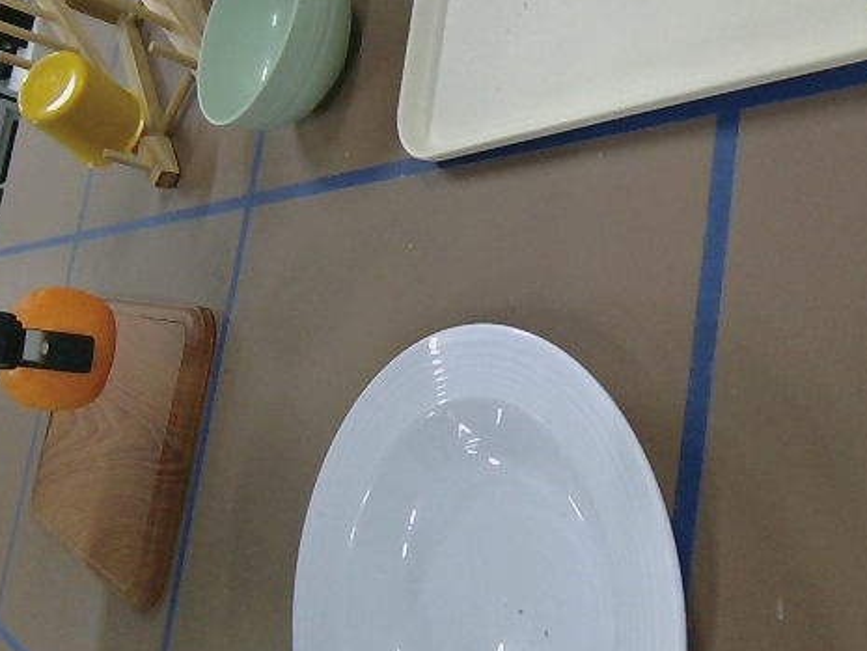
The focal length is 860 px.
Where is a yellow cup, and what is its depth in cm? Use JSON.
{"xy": [69, 97], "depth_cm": 67.9}
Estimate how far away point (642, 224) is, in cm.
34.6
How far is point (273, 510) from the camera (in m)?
0.512
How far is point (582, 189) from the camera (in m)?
0.374
